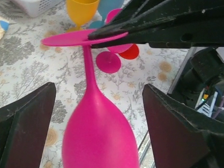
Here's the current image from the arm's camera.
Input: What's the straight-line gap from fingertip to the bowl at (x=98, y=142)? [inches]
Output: 2.1
